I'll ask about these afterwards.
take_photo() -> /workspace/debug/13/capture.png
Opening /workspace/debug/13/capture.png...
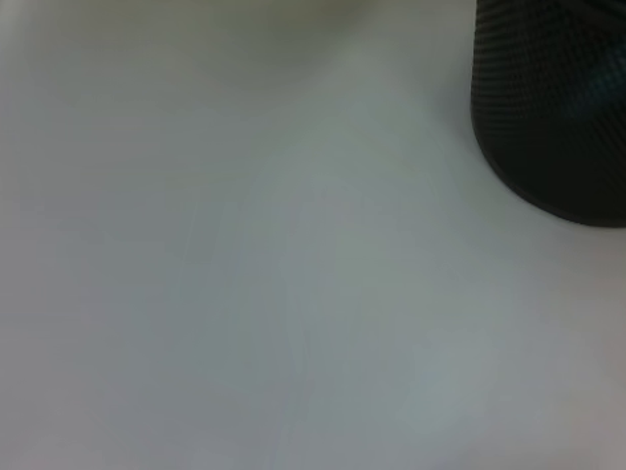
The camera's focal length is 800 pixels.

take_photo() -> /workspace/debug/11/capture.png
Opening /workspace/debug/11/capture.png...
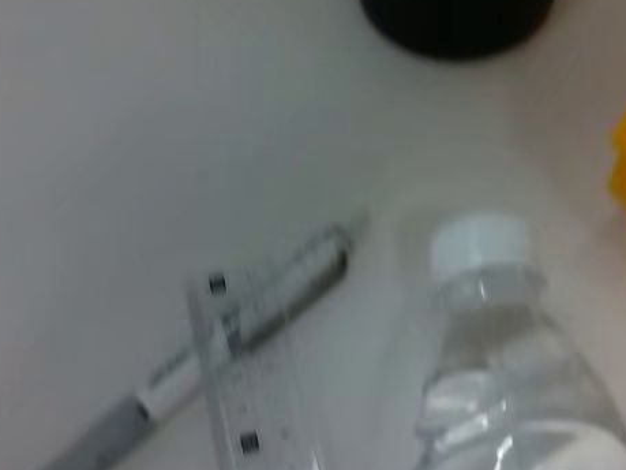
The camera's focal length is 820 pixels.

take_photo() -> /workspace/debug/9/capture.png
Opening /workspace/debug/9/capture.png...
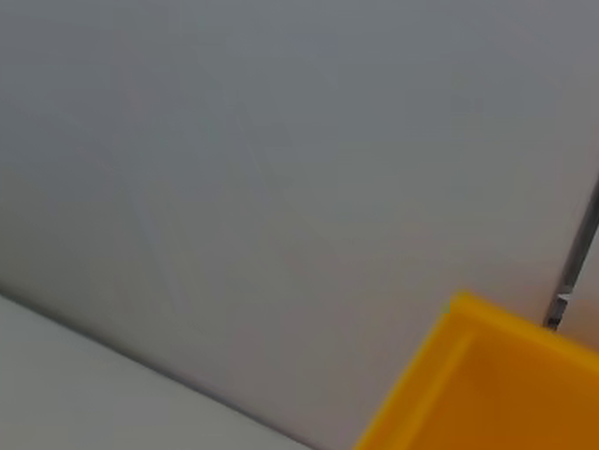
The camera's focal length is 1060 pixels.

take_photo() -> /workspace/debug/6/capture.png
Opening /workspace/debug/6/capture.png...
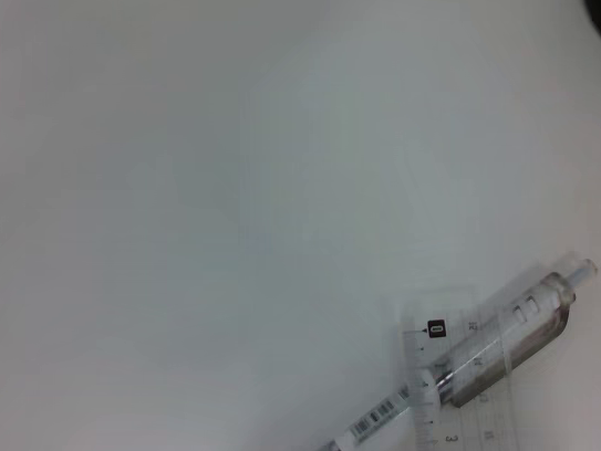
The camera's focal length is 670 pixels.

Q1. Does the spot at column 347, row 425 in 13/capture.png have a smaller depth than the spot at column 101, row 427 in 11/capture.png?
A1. yes

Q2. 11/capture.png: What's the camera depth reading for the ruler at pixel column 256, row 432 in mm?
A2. 256 mm

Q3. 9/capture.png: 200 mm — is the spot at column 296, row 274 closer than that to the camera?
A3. no

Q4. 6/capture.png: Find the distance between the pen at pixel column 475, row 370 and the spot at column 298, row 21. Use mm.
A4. 132 mm

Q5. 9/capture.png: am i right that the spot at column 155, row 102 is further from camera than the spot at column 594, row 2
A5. yes

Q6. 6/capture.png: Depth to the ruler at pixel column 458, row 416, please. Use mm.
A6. 194 mm

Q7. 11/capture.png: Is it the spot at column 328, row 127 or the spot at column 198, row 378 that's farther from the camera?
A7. the spot at column 328, row 127

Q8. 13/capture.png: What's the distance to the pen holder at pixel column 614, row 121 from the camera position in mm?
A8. 176 mm

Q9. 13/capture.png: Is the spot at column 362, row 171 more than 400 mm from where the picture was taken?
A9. no

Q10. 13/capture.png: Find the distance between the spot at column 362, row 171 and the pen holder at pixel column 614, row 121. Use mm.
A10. 82 mm

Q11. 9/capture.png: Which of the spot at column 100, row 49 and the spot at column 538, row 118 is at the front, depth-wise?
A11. the spot at column 538, row 118

